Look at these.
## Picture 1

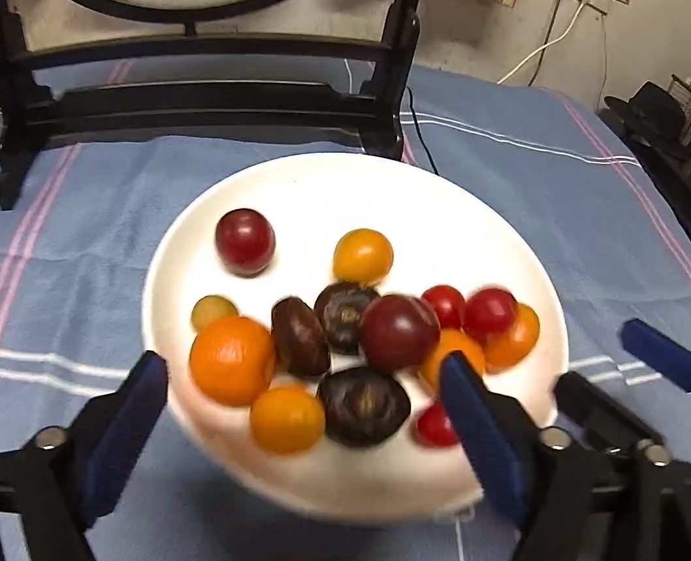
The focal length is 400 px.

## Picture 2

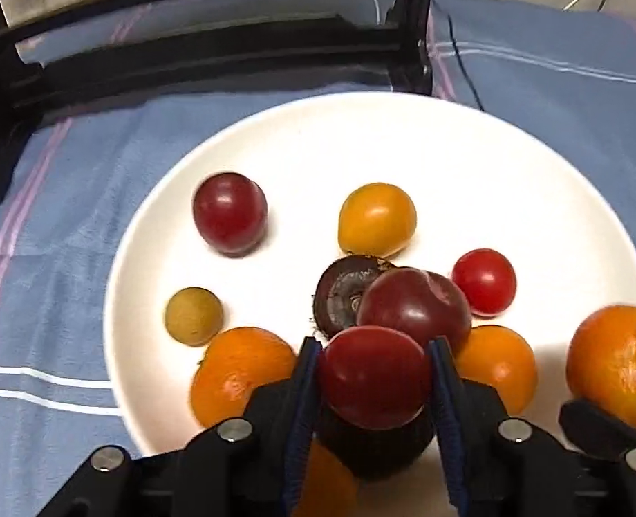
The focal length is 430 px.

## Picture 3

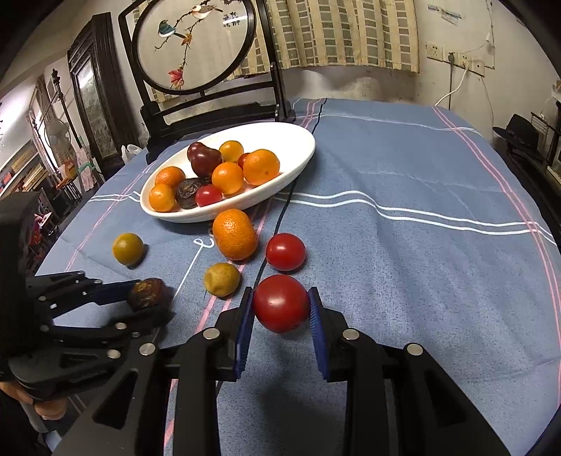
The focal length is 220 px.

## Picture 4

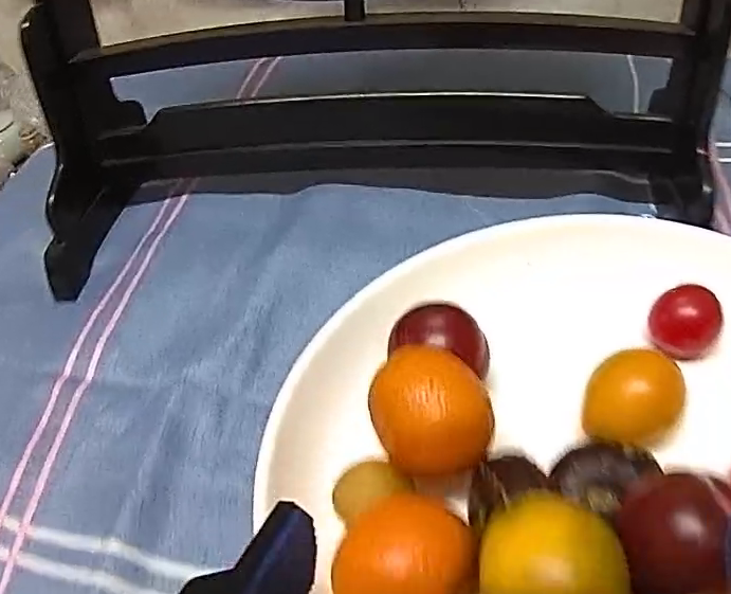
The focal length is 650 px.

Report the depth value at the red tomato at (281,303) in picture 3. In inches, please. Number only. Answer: 4.0
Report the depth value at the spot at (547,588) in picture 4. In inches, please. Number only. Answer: 5.3
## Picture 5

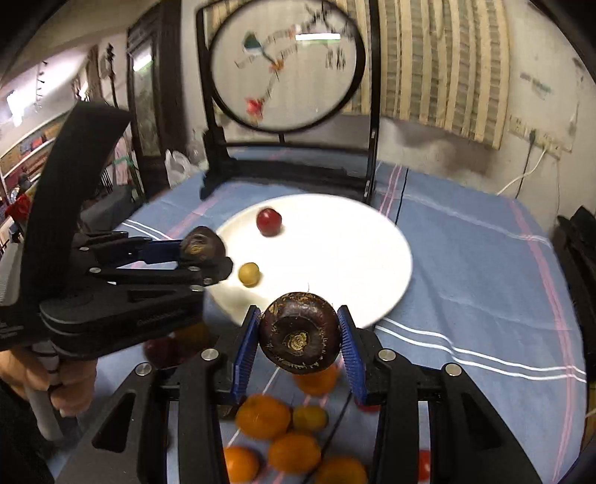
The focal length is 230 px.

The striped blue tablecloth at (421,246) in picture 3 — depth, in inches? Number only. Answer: 6.4
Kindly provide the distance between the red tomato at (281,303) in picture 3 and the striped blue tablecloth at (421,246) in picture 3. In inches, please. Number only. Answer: 5.5
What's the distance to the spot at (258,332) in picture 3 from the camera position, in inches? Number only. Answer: 5.6
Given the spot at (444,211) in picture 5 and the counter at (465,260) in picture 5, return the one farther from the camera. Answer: spot at (444,211) in picture 5
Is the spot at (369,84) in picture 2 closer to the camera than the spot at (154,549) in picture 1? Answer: No.
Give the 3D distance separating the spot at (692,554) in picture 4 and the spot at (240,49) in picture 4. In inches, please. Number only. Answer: 11.8
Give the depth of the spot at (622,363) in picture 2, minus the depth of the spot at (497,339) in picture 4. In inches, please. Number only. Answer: -6.8
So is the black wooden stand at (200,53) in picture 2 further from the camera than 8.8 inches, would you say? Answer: Yes.
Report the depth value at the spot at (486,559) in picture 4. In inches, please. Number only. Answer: 5.7
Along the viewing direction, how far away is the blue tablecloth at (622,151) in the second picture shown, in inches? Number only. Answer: 10.7
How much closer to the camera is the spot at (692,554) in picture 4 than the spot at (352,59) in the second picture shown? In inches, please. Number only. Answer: 5.8
